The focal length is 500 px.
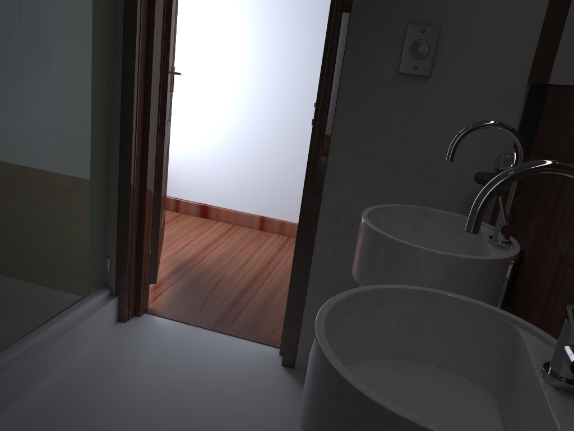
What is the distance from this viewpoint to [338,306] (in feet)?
2.79

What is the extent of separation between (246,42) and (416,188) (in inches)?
81.6

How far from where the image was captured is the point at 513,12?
5.15 ft

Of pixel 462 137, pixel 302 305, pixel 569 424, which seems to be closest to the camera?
pixel 569 424

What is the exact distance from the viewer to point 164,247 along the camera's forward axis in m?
3.16

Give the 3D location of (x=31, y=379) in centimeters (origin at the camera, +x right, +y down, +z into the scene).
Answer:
(-91, 58, 177)

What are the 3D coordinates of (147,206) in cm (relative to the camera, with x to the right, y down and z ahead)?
(-62, -4, 220)

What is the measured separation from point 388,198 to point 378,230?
0.61m

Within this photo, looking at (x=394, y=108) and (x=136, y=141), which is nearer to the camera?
(x=394, y=108)

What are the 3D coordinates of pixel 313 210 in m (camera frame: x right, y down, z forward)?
(0.10, -0.02, 1.91)

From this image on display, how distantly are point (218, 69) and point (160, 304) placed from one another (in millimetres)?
1789

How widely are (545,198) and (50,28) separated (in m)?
1.54

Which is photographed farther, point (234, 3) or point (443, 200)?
point (234, 3)

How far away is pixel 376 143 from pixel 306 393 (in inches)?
47.0

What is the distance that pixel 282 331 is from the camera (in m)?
2.39

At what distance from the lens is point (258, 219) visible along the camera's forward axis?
3.69 m

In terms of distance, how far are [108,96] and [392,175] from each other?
115 centimetres

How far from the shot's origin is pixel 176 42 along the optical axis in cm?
352

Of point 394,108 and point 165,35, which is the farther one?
point 165,35

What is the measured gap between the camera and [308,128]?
11.3ft

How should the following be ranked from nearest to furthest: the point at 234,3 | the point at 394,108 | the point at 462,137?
the point at 462,137 < the point at 394,108 < the point at 234,3

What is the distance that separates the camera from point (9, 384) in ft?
5.47

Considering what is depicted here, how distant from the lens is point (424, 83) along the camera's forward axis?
169 centimetres
